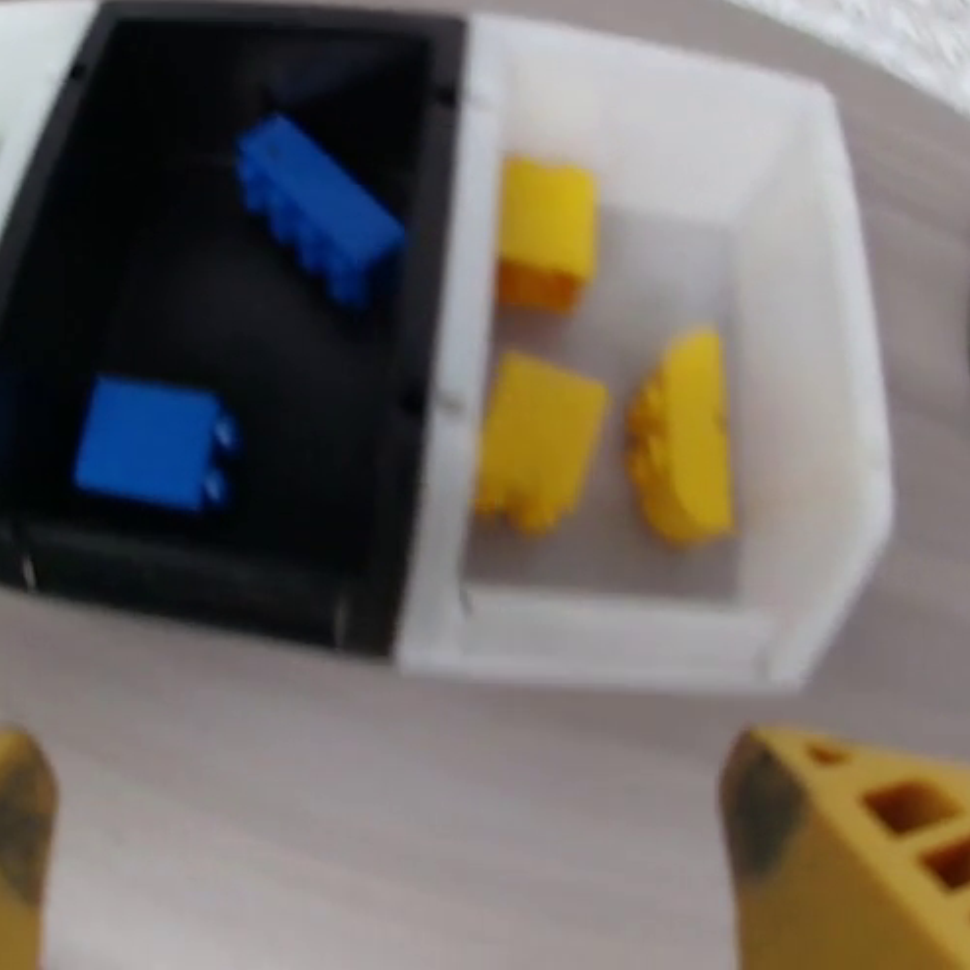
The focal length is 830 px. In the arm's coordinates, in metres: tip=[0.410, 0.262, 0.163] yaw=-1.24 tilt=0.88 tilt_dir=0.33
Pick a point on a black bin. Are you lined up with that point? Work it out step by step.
Black bin: pixel (191, 584)
Spot straight below the gripper: (408, 745)
Error right in the picture ≈ -0.056 m
Error up in the picture ≈ 0.043 m
Picture right, in the arm's axes = (cos(yaw), sin(yaw)) = (cos(-1.24), sin(-1.24)) = (0.325, -0.946)
Picture up, in the arm's axes = (-sin(yaw), cos(yaw)) = (0.946, 0.325)
Move = error right × picture right + error up × picture up = -0.056 × (0.325, -0.946) + 0.043 × (0.946, 0.325) = (0.022, 0.067) m
New position = tip + move = (0.410, 0.262) + (0.022, 0.067) = (0.432, 0.329) m
Length of the move = √(0.022² + 0.067²) = 0.071 m
Lined up (within 0.02 m)? 0.071 ≥ 0.02, so no
